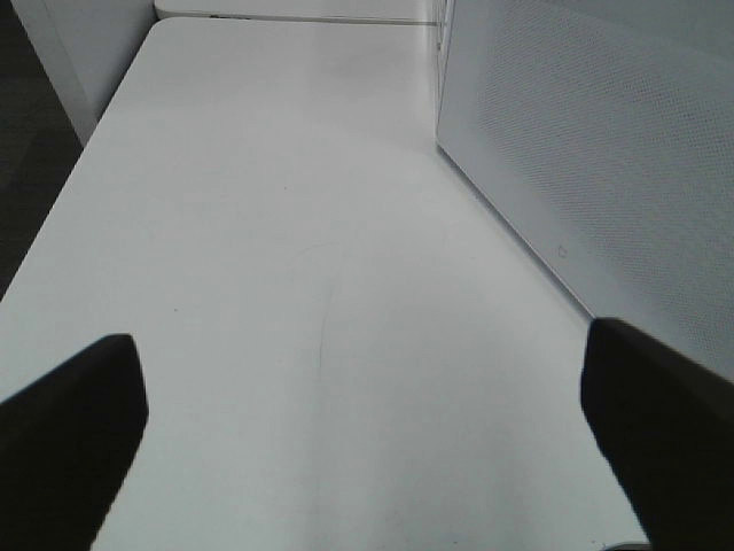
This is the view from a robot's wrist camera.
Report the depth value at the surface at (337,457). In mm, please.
365 millimetres.
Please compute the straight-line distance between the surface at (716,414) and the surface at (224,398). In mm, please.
349 millimetres.
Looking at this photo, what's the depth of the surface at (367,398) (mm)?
391 millimetres.
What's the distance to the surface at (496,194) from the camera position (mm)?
483 millimetres.
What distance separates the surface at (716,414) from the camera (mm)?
82 millimetres.
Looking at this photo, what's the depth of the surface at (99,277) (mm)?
453 millimetres.
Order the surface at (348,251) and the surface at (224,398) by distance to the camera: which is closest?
The surface at (224,398).
